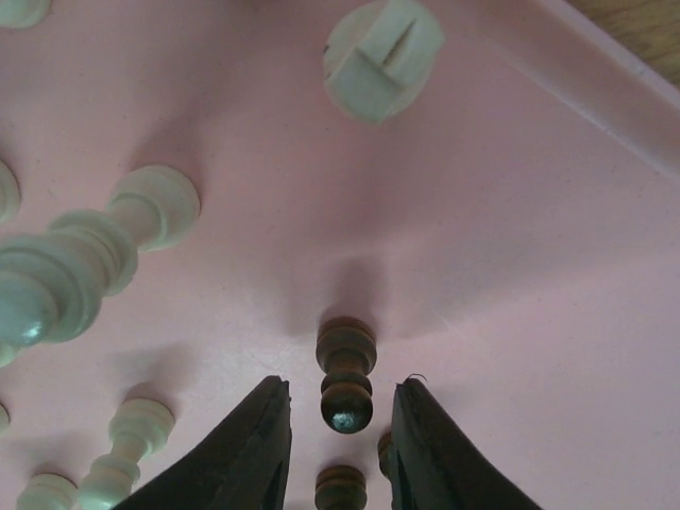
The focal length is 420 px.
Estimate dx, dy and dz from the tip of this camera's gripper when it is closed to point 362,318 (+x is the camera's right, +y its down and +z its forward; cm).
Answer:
(0.5, -1.8, 1.1)

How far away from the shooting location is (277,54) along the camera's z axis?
0.082m

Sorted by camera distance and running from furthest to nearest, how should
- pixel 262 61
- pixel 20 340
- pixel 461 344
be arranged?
pixel 461 344
pixel 262 61
pixel 20 340

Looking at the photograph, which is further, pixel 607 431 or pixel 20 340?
pixel 607 431

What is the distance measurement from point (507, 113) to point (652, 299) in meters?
0.062

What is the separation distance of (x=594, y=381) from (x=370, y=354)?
0.065 metres

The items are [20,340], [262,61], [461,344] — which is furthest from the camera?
[461,344]

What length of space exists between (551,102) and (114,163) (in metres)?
0.094

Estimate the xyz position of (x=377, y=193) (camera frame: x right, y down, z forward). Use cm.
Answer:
(0.8, -1.3, 9.3)

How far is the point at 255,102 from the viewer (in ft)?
0.281

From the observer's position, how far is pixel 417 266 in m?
0.100

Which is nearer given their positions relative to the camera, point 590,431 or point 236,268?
point 236,268

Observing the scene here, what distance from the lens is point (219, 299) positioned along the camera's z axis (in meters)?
0.104

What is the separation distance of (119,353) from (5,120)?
0.061 meters

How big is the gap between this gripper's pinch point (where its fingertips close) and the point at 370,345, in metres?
0.015

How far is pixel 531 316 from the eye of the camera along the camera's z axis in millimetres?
106

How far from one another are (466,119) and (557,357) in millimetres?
68

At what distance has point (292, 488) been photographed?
0.132 metres

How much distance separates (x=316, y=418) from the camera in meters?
0.120

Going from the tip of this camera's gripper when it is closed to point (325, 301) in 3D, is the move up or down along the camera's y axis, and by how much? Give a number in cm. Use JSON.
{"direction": "up", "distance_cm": 2.2}

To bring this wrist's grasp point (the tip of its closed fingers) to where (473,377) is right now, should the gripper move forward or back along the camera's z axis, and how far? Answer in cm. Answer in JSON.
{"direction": "forward", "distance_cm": 1.8}

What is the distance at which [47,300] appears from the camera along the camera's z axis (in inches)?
2.00

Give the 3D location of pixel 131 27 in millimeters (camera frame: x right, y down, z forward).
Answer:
(-41, -44, 80)

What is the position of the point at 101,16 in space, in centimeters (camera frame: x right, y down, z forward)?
(-4.6, -4.6, 8.0)

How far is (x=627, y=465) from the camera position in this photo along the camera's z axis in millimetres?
127

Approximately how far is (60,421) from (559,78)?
15.7 centimetres

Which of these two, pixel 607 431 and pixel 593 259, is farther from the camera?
pixel 607 431
